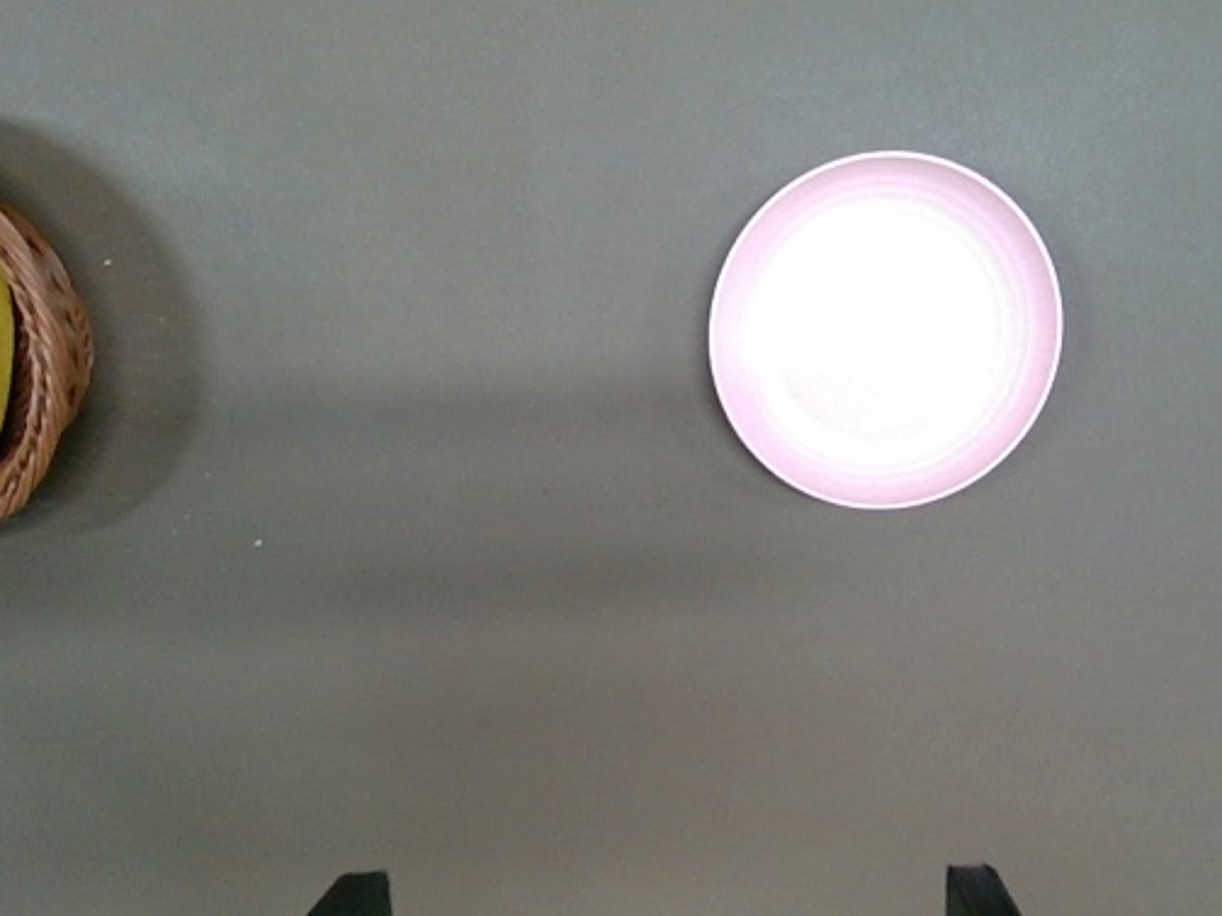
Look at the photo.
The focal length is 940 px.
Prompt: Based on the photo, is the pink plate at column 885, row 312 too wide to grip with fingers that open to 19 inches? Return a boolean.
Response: False

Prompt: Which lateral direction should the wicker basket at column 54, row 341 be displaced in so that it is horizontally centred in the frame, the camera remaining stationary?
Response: Right.

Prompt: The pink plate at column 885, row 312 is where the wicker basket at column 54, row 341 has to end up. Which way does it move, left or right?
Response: Right.

